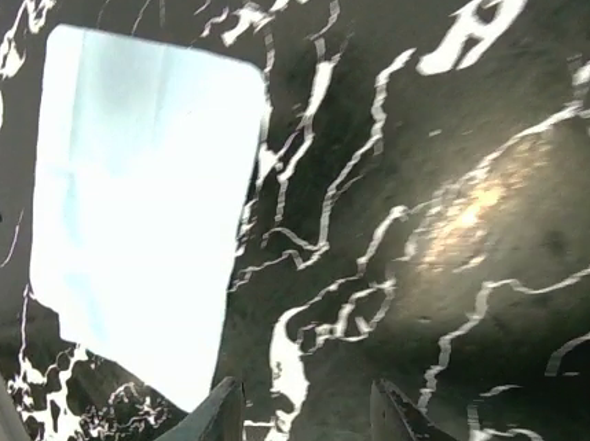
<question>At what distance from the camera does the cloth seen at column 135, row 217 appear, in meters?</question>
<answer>The camera is 0.227 meters from the cloth seen at column 135, row 217.</answer>
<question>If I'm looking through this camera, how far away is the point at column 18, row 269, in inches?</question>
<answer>I'd say 11.5 inches.</answer>
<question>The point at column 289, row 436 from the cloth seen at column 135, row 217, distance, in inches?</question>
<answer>approx 4.3 inches</answer>
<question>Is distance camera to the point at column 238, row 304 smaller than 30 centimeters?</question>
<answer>Yes.</answer>
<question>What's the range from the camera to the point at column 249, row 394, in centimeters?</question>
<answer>20.0 centimeters or so.</answer>
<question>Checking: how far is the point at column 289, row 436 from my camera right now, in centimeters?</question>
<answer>19.1 centimeters or so.</answer>
